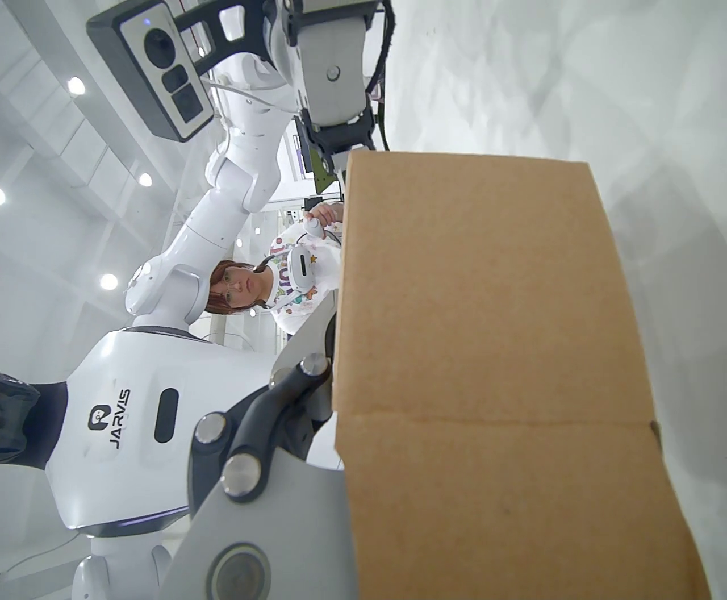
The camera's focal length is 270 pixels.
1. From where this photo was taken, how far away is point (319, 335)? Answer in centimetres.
About 9.9 cm from the camera.
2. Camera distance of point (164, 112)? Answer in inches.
Close to 5.5 in.
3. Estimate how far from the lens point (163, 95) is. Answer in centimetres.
That's 13.6 cm.
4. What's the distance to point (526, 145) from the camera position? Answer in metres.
0.163 m or so.
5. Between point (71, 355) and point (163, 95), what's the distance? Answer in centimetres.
approx 497.4 cm
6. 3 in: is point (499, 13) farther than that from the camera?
yes
